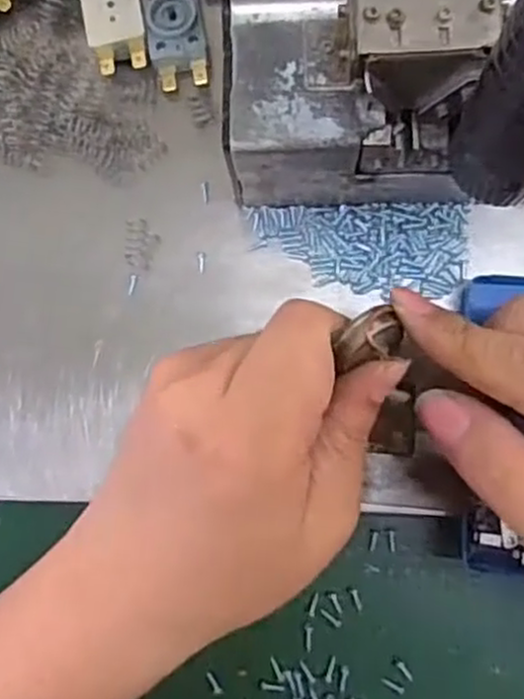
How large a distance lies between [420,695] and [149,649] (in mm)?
140

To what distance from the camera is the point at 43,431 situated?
1.041 feet

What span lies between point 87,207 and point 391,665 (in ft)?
0.770

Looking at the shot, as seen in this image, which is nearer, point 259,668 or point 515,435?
point 515,435

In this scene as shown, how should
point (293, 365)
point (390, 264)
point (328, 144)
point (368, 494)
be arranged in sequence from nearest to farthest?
point (293, 365)
point (328, 144)
point (368, 494)
point (390, 264)

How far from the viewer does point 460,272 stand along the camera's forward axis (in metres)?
0.311

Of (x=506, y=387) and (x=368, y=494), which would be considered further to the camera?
(x=368, y=494)

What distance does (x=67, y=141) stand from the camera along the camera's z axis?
319 millimetres

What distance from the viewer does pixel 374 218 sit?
0.313 m

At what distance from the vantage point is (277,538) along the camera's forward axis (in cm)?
21.7

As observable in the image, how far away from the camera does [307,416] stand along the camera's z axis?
0.677ft

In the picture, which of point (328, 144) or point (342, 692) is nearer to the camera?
point (328, 144)

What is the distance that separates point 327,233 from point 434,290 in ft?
0.166

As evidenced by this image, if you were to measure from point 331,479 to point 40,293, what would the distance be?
0.544 ft

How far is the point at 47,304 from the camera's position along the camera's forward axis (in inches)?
12.58

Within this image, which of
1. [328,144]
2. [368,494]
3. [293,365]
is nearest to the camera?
[293,365]

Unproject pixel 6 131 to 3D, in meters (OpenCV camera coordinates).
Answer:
(-0.118, -0.100, 0.318)

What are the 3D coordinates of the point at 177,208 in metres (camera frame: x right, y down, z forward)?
(-0.038, -0.064, 0.321)

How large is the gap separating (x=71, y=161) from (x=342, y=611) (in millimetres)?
229

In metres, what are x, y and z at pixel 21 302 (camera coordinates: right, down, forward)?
(-0.109, -0.022, 0.321)

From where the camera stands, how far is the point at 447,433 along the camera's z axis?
8.61 inches

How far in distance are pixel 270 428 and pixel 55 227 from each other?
0.568ft

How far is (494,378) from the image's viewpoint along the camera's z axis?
210 millimetres
